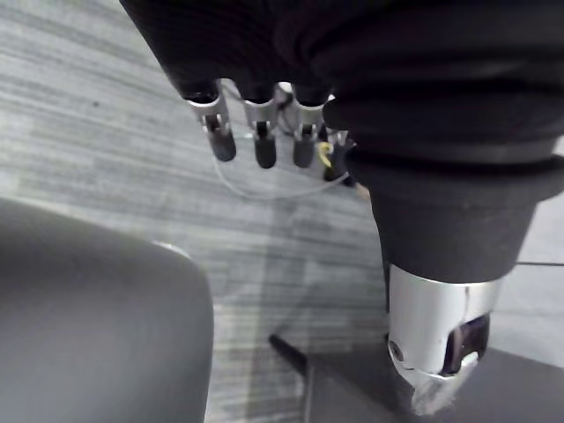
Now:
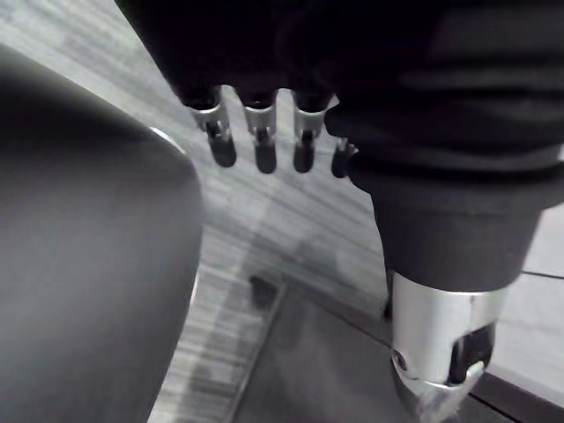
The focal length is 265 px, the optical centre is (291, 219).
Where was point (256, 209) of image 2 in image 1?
[256, 273]
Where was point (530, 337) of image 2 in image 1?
[533, 324]
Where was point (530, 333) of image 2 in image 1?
[531, 321]
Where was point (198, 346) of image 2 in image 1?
[240, 420]
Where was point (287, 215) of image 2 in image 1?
[286, 266]
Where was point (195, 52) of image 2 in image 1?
on the gripper
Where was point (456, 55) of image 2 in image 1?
on the gripper
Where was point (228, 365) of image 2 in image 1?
out of view
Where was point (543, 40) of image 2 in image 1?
on the gripper
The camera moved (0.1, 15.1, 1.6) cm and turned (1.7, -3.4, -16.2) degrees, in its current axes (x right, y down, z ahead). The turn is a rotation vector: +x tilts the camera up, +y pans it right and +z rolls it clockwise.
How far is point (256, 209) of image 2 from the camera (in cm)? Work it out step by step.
Match in image 1: (256, 273)
Lens distortion: small
Without the rotation = (256, 273) rotated by (-1.7, 3.4, 16.2) degrees = (257, 271)
Shift in y = 271 - 209 = 62 px
Pixels from centre = 271 - 219 = 52 px
Depth = (focal length * move down - pixels from centre * move ahead) / shift = (265 * 15.1 - 52 * 1.6) / 62 = (4001.5 - 83.2) / 62 = 3918.3 / 62 = 63.2 cm
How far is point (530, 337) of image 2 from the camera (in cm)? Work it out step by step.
Match in image 1: (533, 324)
Lens distortion: small
Without the rotation = (533, 324) rotated by (-1.7, 3.4, 16.2) degrees = (524, 410)
Shift in y = 410 - 337 = 73 px
Pixels from centre = 410 - 219 = 191 px
Depth = (focal length * move down - pixels from centre * move ahead) / shift = (265 * 15.1 - 191 * 1.6) / 73 = (4001.5 - 305.6) / 73 = 3695.9 / 73 = 50.6 cm
